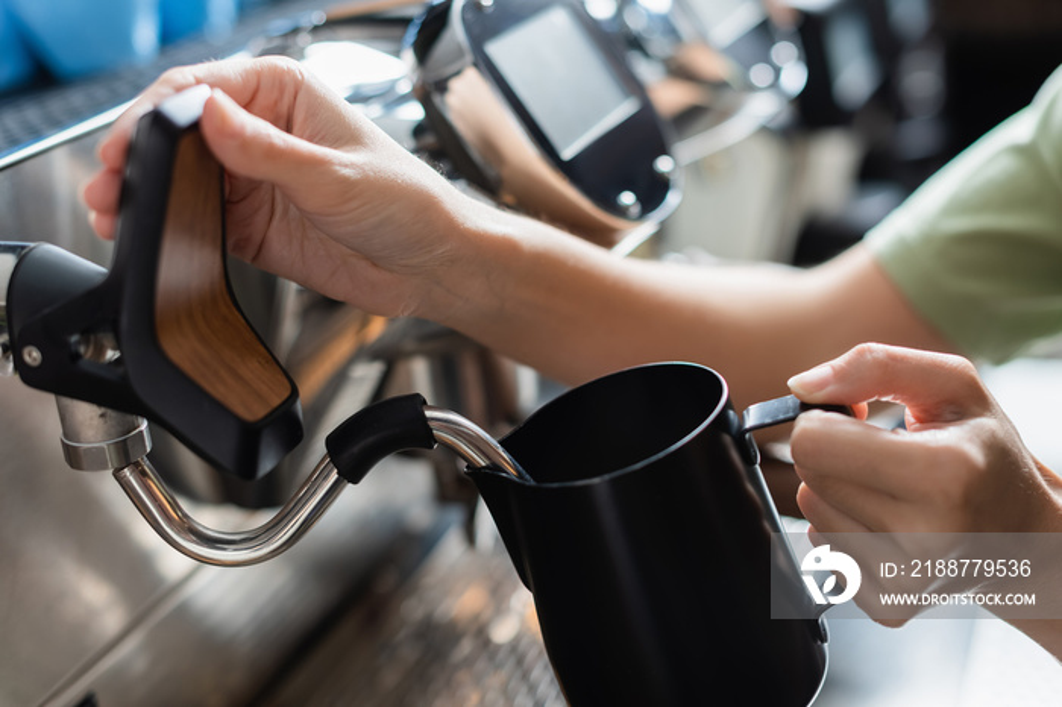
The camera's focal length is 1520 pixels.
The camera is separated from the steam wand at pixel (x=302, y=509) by 22.3 in.
